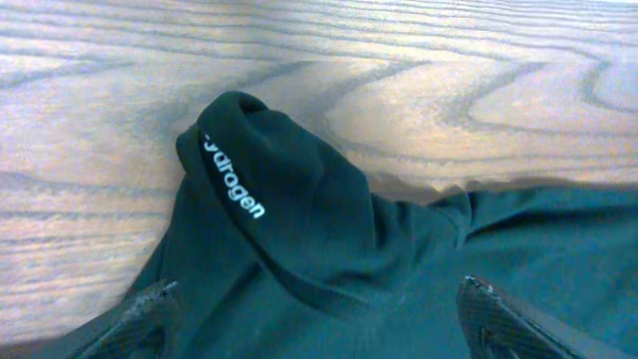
### Which side of the frame should the white logo at pixel (234, 184) be slid toward to align with the gripper?
right

### Say whether the dark cloth at pixel (329, 248) is more than 1 cm off the line the gripper points along.
Yes

### To get the dark cloth at pixel (329, 248) to the white logo at pixel (234, 184), which way does it have to go in the frame: down or up?
up

